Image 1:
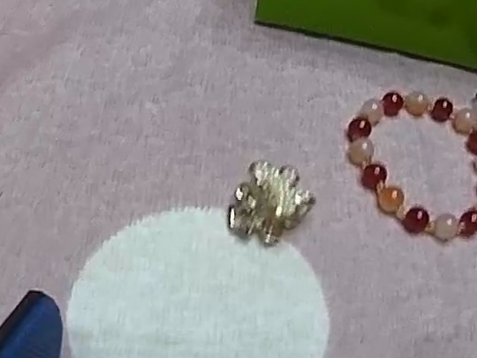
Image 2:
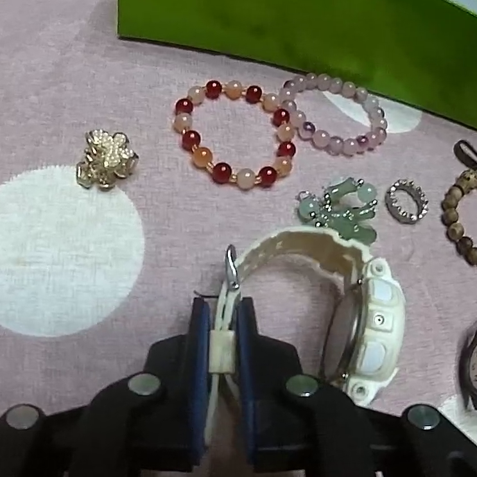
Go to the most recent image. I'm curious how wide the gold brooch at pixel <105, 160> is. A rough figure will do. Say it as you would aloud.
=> Two centimetres
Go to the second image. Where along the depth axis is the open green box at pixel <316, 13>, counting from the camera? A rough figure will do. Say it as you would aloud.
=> Seventeen centimetres
